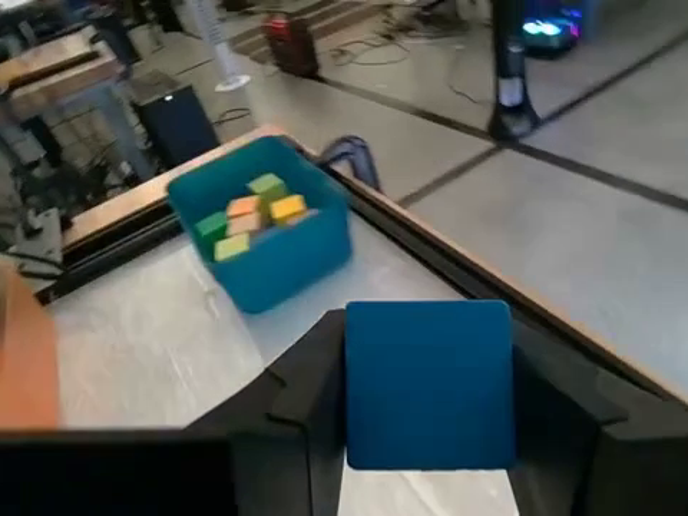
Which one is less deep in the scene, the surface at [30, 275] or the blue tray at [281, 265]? the blue tray at [281, 265]
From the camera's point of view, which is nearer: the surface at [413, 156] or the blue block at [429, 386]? the blue block at [429, 386]
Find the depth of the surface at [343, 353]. 3 inches
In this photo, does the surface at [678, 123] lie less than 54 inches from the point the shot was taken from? nope
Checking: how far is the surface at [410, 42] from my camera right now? 135 inches
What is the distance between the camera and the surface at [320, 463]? 3 inches
